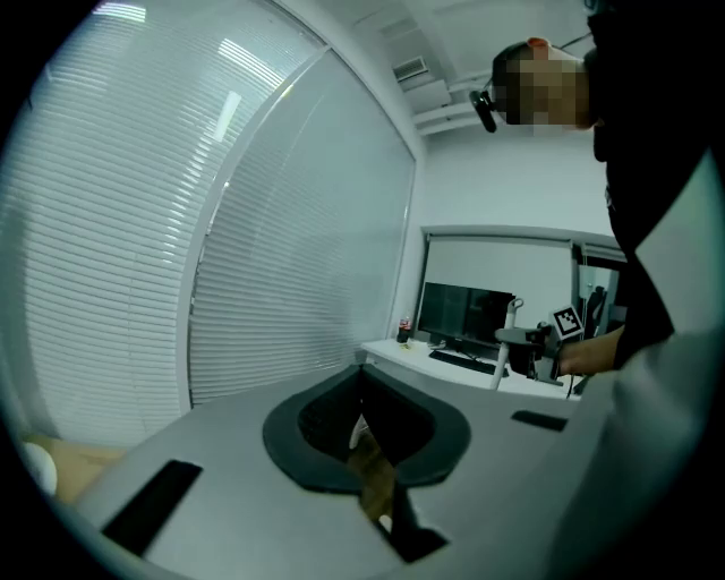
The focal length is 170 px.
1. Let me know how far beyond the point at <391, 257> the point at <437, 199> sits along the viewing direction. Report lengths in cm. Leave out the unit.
25.3
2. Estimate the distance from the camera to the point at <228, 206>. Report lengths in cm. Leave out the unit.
41.0
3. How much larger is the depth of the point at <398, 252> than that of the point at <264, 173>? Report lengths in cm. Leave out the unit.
75.4
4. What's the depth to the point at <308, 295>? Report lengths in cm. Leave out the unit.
69.3
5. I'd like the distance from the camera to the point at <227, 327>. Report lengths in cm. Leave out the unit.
45.4
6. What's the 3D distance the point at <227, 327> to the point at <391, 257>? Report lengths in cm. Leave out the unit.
100.9
